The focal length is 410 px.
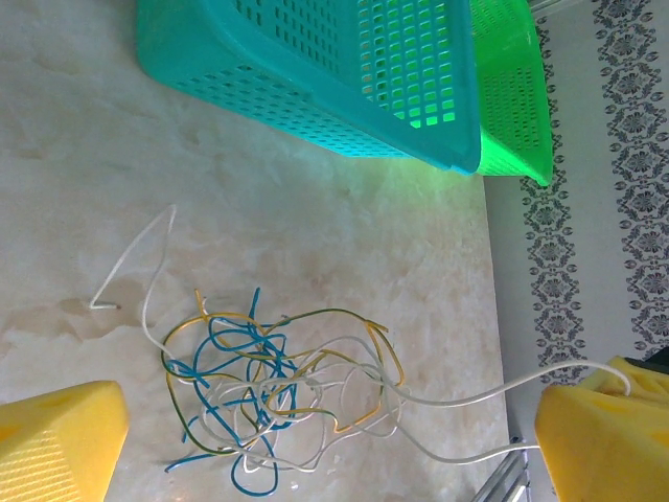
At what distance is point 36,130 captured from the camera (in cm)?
18.2

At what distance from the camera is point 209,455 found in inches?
9.14

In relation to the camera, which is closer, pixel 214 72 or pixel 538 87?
pixel 214 72

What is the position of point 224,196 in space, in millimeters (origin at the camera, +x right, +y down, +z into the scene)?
(-65, -37, 260)

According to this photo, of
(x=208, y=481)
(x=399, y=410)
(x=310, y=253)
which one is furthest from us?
(x=399, y=410)

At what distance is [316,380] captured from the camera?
0.308m

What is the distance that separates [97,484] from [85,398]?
20 millimetres

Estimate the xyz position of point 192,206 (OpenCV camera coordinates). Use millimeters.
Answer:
(-79, -28, 241)

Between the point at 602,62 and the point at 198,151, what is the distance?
2.218ft

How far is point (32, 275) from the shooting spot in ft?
0.577

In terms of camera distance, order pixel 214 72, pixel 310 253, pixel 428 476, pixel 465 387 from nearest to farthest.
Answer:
1. pixel 214 72
2. pixel 310 253
3. pixel 428 476
4. pixel 465 387

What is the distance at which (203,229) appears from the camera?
245mm

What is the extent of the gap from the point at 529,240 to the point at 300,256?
52.8 cm

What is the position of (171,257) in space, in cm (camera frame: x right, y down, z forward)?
(-8.6, 0.2, 22.8)

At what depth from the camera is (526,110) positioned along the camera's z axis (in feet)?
2.071

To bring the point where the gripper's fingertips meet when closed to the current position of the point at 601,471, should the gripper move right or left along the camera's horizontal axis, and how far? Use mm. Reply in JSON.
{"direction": "right", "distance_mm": 49}

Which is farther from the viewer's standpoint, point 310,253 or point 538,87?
point 538,87

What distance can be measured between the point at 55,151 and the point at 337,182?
213 mm

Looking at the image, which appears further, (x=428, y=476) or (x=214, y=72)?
(x=428, y=476)

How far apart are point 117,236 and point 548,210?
2.189 ft

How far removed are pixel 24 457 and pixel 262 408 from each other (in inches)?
8.22

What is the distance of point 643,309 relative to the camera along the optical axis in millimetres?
593

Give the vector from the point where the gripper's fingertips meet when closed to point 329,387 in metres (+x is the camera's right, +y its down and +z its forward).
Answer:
(0.001, 0.069, 0.225)

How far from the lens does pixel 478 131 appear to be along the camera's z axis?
32.4 centimetres

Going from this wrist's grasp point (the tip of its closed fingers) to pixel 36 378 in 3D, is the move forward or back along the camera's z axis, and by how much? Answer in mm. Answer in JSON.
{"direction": "forward", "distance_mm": 79}

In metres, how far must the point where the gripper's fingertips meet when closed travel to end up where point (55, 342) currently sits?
0.149

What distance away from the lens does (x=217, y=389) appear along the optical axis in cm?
24.1
